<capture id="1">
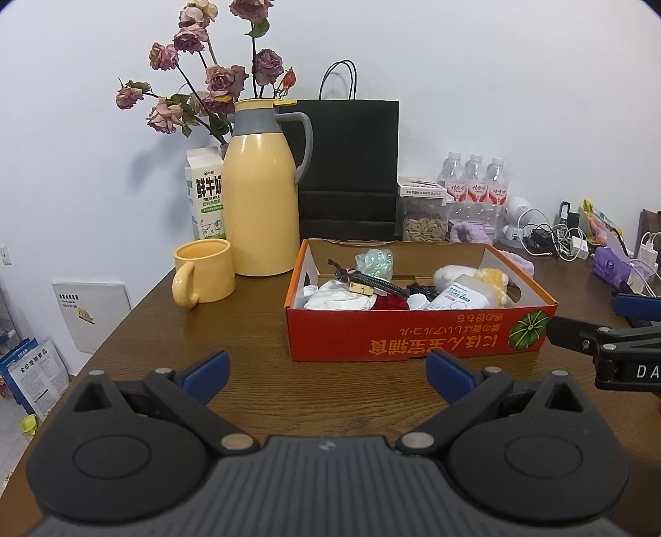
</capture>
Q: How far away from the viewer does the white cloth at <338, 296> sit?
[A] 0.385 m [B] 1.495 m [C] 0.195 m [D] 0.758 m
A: [A] 0.385 m
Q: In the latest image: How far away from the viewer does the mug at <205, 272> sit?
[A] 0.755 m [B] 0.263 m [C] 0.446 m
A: [C] 0.446 m
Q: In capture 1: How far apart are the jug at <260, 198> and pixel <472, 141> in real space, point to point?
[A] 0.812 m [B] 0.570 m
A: [B] 0.570 m
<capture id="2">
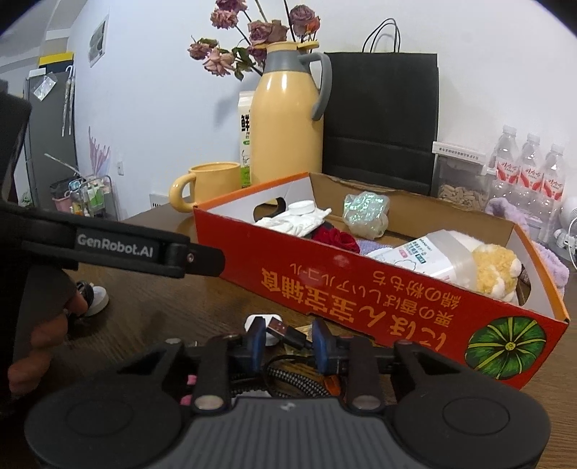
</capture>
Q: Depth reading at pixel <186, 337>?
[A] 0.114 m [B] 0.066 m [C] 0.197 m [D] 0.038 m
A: [C] 0.197 m
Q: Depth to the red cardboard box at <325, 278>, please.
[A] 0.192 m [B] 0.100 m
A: [A] 0.192 m
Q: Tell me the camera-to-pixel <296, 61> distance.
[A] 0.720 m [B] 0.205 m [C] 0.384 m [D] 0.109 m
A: [C] 0.384 m
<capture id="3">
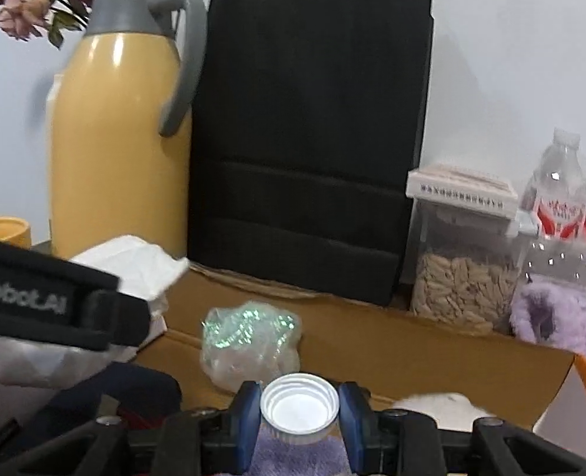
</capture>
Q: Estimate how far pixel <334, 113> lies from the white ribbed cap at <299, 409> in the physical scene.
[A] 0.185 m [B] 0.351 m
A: [B] 0.351 m
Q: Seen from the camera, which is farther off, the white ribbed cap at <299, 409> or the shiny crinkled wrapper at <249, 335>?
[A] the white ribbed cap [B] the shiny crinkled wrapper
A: [B] the shiny crinkled wrapper
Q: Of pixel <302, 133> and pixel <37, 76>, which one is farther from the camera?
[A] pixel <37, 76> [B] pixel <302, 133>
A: [A] pixel <37, 76>
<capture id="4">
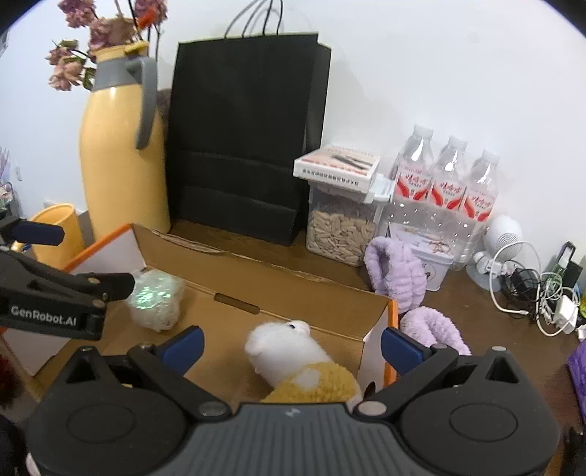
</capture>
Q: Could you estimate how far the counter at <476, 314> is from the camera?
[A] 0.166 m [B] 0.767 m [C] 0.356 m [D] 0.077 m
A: [C] 0.356 m
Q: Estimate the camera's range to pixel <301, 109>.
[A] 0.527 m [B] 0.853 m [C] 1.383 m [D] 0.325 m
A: [D] 0.325 m
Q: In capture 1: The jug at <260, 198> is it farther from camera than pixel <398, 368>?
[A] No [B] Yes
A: [B] Yes
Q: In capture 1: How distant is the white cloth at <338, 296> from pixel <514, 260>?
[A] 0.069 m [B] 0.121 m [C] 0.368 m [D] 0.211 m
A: [C] 0.368 m
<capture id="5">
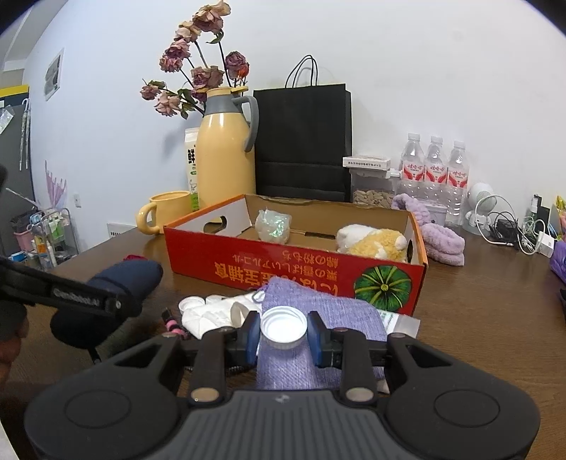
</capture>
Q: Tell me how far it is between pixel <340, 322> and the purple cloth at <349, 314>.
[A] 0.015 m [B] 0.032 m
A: [A] 0.015 m
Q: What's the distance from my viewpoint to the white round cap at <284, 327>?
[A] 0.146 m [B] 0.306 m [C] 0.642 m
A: [A] 0.146 m
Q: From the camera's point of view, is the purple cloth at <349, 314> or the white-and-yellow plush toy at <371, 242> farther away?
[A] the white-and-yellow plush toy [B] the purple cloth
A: [A] the white-and-yellow plush toy
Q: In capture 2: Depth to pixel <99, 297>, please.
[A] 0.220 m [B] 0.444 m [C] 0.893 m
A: [A] 0.220 m
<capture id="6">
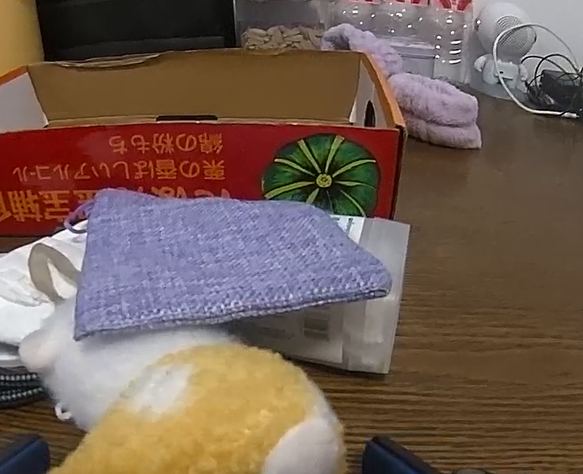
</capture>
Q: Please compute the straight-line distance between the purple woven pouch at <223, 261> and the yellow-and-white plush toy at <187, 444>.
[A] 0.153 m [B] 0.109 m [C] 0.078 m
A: [C] 0.078 m
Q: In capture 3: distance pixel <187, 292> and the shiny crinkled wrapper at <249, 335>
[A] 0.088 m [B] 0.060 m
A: [A] 0.088 m
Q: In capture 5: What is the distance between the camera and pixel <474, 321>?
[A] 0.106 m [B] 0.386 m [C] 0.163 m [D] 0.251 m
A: [D] 0.251 m
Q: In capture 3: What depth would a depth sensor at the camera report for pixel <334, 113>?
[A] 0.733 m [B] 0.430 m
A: [B] 0.430 m
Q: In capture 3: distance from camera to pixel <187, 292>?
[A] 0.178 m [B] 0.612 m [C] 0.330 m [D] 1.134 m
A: [C] 0.330 m
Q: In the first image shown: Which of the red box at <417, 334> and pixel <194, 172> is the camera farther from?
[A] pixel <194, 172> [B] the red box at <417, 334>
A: [A] pixel <194, 172>
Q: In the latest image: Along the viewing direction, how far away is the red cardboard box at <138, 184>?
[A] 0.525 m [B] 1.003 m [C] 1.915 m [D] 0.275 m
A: [D] 0.275 m
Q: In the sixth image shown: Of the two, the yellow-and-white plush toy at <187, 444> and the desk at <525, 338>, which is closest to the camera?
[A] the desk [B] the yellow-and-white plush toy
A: [B] the yellow-and-white plush toy
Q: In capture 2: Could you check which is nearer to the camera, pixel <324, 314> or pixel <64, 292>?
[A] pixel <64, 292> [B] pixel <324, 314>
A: [A] pixel <64, 292>
